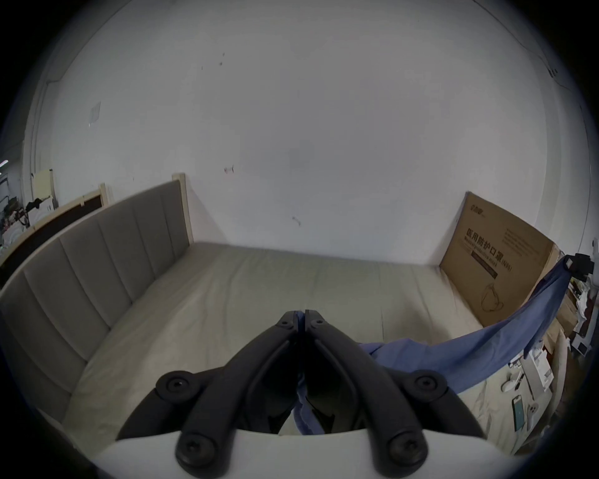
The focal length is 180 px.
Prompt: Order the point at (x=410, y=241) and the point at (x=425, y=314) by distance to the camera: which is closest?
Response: the point at (x=425, y=314)

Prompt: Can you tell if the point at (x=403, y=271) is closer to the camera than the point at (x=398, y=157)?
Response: no

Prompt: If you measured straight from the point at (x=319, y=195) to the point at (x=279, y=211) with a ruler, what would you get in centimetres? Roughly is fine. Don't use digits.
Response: twenty centimetres

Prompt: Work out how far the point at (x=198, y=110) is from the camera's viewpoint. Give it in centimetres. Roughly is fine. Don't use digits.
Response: sixty-two centimetres

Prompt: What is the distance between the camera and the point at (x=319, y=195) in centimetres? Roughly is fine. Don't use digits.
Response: seventy-eight centimetres

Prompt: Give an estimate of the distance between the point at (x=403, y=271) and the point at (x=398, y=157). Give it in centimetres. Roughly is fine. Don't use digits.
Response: fifty-seven centimetres

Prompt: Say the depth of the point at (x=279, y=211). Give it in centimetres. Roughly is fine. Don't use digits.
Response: eighty-three centimetres

